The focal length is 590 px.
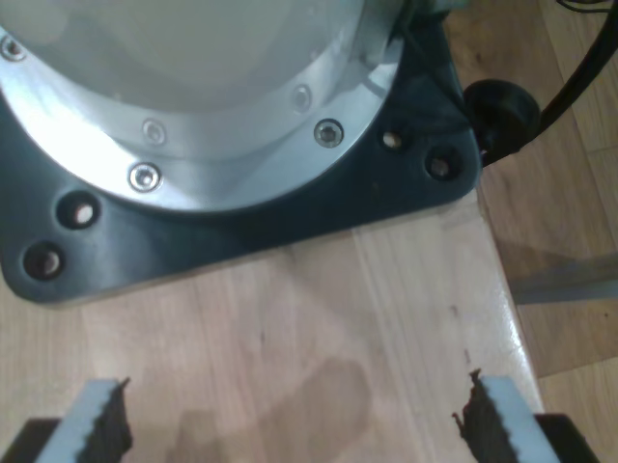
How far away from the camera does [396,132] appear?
0.169 m

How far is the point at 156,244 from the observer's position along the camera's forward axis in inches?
6.88

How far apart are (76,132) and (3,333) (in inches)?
2.50

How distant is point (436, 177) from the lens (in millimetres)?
185

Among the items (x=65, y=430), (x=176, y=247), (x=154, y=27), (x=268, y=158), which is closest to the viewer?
(x=154, y=27)

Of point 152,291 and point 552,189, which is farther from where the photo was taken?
point 552,189

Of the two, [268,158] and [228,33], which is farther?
[268,158]

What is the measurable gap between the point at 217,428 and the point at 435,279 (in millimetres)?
80

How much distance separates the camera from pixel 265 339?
0.179 metres

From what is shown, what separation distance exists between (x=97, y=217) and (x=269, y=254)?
5.1 cm

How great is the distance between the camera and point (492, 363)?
0.182 m

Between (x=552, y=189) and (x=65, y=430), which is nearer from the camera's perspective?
(x=65, y=430)

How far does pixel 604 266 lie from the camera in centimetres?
96.1

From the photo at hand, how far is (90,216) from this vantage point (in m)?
0.178

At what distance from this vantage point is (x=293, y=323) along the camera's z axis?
0.591 feet

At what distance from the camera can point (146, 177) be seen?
15.9cm

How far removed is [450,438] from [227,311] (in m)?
0.078

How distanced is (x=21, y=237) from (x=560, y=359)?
937 mm

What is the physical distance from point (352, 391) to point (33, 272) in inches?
3.95

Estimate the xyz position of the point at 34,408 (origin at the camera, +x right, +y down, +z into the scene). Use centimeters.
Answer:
(-8.0, 5.0, 17.2)

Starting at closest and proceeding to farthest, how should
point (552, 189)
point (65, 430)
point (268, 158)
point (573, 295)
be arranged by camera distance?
point (65, 430)
point (268, 158)
point (573, 295)
point (552, 189)

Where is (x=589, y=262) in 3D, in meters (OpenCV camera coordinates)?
(0.452, 0.043, 0.962)

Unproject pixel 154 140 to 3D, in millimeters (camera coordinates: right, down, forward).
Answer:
(-32, -19, 119)
